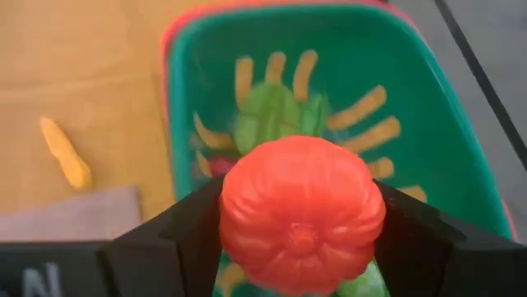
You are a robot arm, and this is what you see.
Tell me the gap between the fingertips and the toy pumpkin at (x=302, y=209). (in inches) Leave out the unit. 1.1
